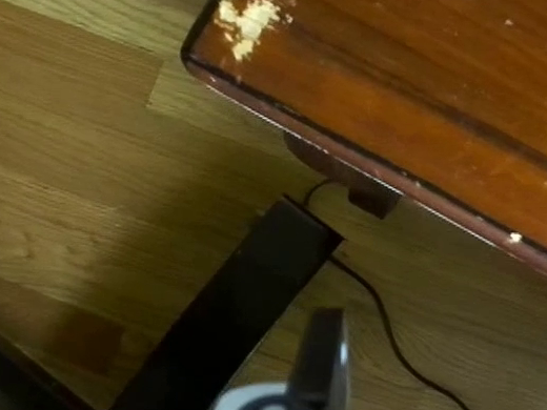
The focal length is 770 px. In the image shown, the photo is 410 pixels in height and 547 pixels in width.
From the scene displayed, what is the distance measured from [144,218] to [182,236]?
0.047m

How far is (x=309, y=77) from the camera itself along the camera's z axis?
0.326 meters

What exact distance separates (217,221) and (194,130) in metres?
0.105

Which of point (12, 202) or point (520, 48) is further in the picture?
point (12, 202)

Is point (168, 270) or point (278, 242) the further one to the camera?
point (168, 270)

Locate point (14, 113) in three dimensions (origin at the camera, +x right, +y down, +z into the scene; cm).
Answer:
(-28.3, -10.2, 94.1)

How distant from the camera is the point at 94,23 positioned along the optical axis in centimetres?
93.1

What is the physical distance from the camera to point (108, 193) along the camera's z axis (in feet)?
2.981

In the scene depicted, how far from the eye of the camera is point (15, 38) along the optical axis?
3.115 feet

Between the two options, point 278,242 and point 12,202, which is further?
point 12,202

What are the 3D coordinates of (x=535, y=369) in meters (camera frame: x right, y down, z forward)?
(0.275, 0.174, 0.777)

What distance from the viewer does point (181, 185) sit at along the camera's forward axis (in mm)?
892

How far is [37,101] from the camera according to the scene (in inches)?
36.87

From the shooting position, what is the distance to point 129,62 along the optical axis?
0.918m

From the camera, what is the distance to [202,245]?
2.893ft

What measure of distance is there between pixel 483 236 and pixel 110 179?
2.156 ft

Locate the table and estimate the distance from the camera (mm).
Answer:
(466,97), 313 mm

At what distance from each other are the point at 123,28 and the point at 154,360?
40.8 cm
